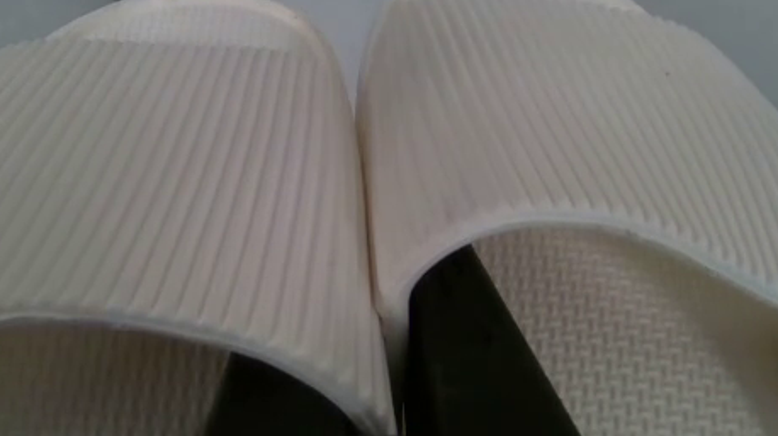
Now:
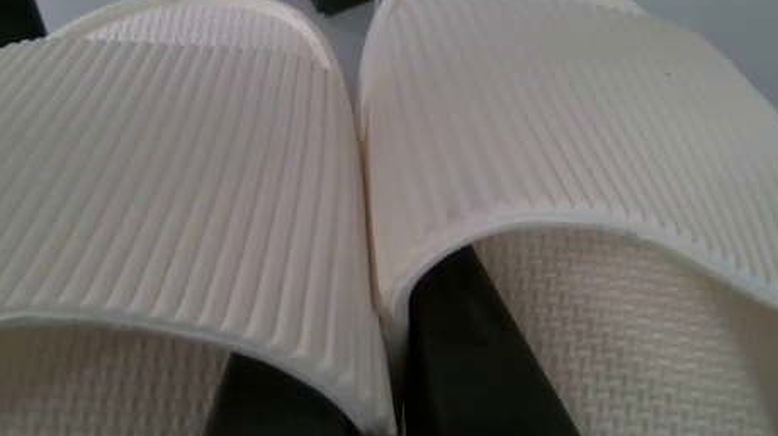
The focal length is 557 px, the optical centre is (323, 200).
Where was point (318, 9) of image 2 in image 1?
hidden
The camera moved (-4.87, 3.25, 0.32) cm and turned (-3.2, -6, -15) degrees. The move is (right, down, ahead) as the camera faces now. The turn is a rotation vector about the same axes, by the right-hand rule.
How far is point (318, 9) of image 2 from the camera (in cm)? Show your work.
Same point in image 1: hidden, so can't triangulate
Depth: about 87.6 cm
